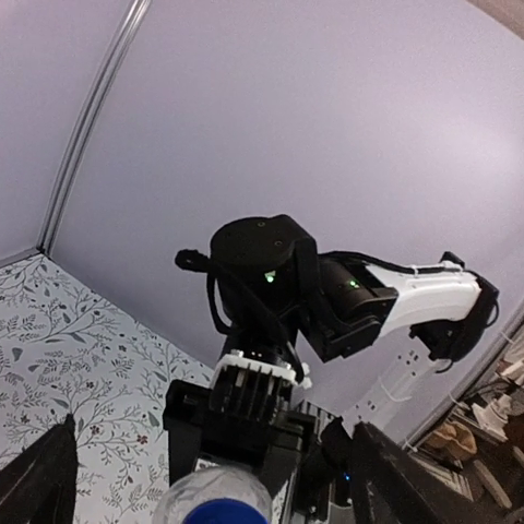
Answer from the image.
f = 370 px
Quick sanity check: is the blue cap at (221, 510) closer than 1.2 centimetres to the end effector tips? Nope
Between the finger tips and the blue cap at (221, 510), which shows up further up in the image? The finger tips
